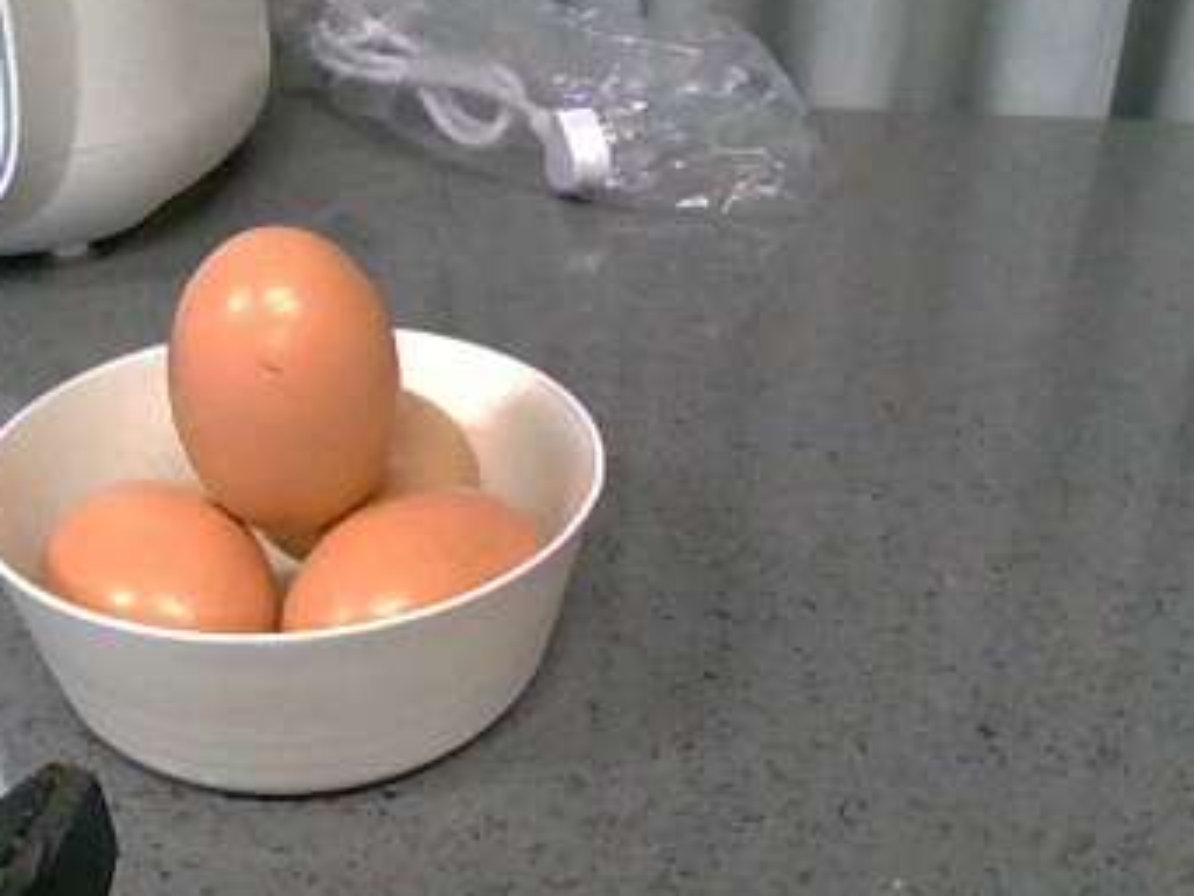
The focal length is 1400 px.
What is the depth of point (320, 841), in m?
0.25
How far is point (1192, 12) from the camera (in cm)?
65.5
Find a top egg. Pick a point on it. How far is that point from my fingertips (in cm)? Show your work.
Where the fingertips would meet: at (648, 809), depth ≈ 10.0 cm
Top egg: at (285, 376), depth ≈ 24.3 cm
Ahead = object depth - fingertip depth = 24.3 - 10.0 = 14.3 cm
Right of the fingertips ≈ -5.2 cm
Down from the fingertips ≈ -4.3 cm
Distance = √(ahead² + right² + down²) = √(14.3² + (-5.2)² + (-4.3)²) = 15.8 cm
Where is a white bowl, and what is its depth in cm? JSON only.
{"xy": [292, 691], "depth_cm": 22.6}
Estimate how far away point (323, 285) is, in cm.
24.9
